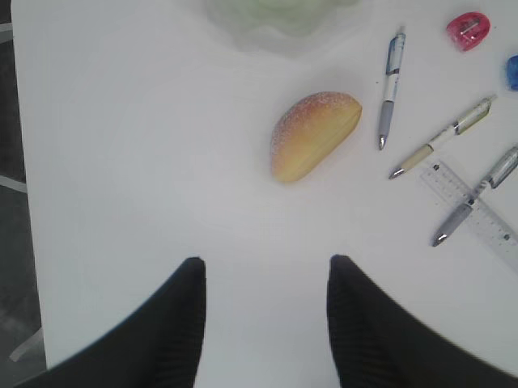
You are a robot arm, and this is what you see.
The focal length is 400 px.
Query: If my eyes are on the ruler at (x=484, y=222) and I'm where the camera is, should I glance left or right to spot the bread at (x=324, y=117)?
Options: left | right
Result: left
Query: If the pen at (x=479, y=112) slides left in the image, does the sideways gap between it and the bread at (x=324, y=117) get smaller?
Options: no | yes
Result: yes
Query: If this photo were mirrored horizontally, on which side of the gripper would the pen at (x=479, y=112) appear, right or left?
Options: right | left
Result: left
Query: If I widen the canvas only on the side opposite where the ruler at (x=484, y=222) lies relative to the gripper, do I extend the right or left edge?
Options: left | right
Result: left
